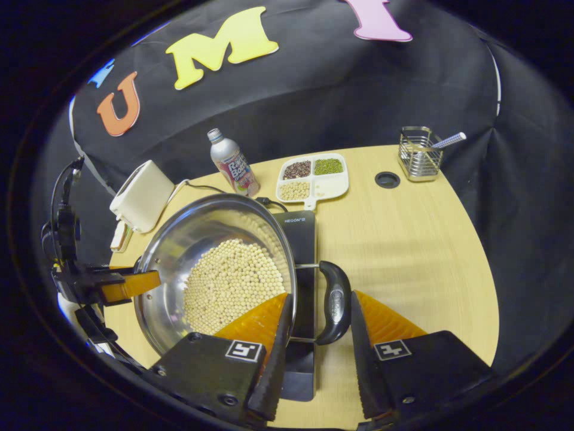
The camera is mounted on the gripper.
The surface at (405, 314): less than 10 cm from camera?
no

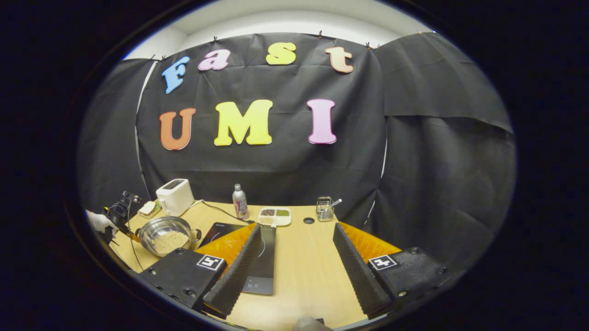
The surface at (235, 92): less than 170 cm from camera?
yes

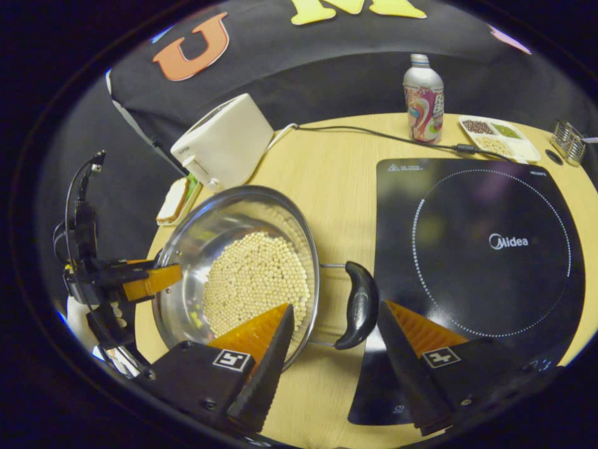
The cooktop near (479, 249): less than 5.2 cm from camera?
no

